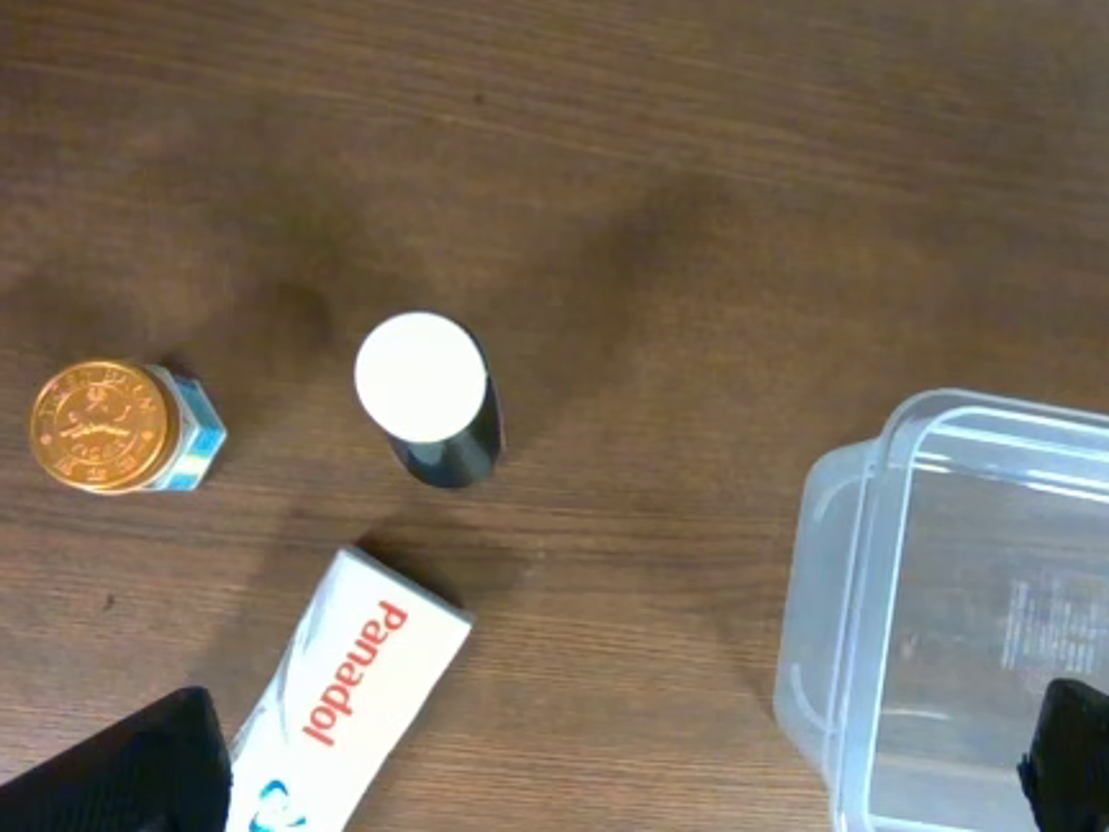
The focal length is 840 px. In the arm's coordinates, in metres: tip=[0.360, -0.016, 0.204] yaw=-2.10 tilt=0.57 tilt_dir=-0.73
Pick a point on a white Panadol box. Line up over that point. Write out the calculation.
White Panadol box: at (347, 704)
Going straight down, the gripper lands at: (562, 586)
Gap right in the picture: about -0.069 m
Gap up in the picture: about -0.035 m
Picture right, in the arm's axes = (cos(yaw), sin(yaw)) = (cos(-2.10), sin(-2.10)) = (-0.505, -0.863)
Picture up, in the arm's axes = (-sin(yaw), cos(yaw)) = (0.863, -0.505)
Move = gap right * picture right + gap up * picture up = -0.069 * (-0.505, -0.863) + (-0.035) * (0.863, -0.505) = (0.005, 0.077) m
New position = tip + move = (0.360, -0.016) + (0.005, 0.077) = (0.365, 0.061) m
Distance to move = sqrt(0.005^2 + 0.077^2) = 0.077 m
Lined up already (within 0.02 m)? 0.077 >= 0.02, so no
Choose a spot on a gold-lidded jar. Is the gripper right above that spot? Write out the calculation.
Gold-lidded jar: at (103, 427)
Going straight down, the gripper lands at: (562, 586)
Gap right in the picture: about -0.137 m
Gap up in the picture: about 0.051 m
Picture right, in the arm's axes = (cos(yaw), sin(yaw)) = (cos(-2.10), sin(-2.10)) = (-0.505, -0.863)
Picture up, in the arm's axes = (-sin(yaw), cos(yaw)) = (0.863, -0.505)
Move = gap right * picture right + gap up * picture up = -0.137 * (-0.505, -0.863) + 0.051 * (0.863, -0.505) = (0.113, 0.092) m
New position = tip + move = (0.360, -0.016) + (0.113, 0.092) = (0.473, 0.076) m
Distance to move = sqrt(0.113^2 + 0.092^2) = 0.146 m
Lined up (within 0.02 m)? 0.146 >= 0.02, so no
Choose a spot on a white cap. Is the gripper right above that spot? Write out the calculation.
White cap: at (424, 396)
Going straight down, the gripper lands at: (562, 586)
Gap right in the picture: about -0.038 m
Gap up in the picture: about 0.053 m
Picture right, in the arm's axes = (cos(yaw), sin(yaw)) = (cos(-2.10), sin(-2.10)) = (-0.505, -0.863)
Picture up, in the arm's axes = (-sin(yaw), cos(yaw)) = (0.863, -0.505)
Move = gap right * picture right + gap up * picture up = -0.038 * (-0.505, -0.863) + 0.053 * (0.863, -0.505) = (0.065, 0.006) m
New position = tip + move = (0.360, -0.016) + (0.065, 0.006) = (0.425, -0.010) m
Distance to move = sqrt(0.065^2 + 0.006^2) = 0.065 m
Lined up (within 0.02 m)? 0.065 >= 0.02, so no
